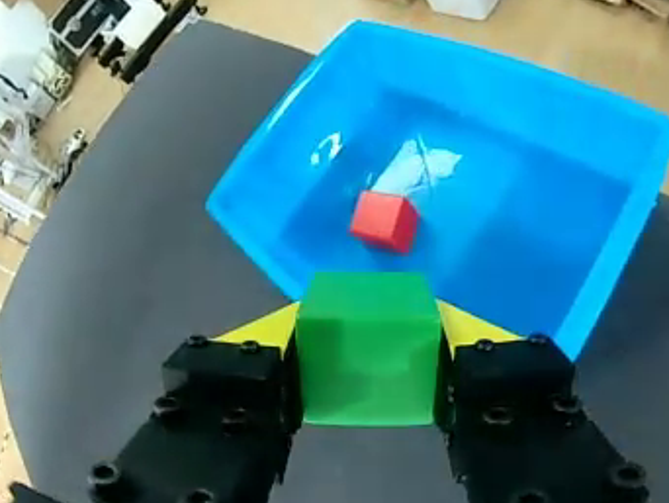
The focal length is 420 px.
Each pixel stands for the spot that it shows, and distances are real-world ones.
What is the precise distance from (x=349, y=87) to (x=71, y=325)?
1.392 ft

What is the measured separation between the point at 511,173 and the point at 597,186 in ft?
0.18

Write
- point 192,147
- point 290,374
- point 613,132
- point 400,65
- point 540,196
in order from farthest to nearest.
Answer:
point 192,147 > point 400,65 > point 540,196 > point 613,132 > point 290,374

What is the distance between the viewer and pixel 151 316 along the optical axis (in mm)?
358

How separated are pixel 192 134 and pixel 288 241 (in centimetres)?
19.5

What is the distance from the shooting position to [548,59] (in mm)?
1006

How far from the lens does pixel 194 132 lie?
413 millimetres

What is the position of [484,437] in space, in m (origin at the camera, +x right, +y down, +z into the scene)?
(0.026, 0.036, 0.069)

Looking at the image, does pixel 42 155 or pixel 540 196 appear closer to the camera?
pixel 540 196

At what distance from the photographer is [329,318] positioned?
10.0cm

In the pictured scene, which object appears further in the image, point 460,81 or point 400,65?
point 400,65

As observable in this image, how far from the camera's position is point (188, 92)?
44.8 cm

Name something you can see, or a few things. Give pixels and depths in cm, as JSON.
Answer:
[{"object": "green cube", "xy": [366, 349], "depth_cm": 10.1}]

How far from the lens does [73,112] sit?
2.63 m

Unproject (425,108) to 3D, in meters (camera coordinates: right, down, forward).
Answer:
(0.065, -0.103, 0.281)

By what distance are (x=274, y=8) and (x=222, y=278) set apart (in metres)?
1.81

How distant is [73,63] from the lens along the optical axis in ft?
9.52

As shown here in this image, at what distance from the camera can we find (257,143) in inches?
10.39
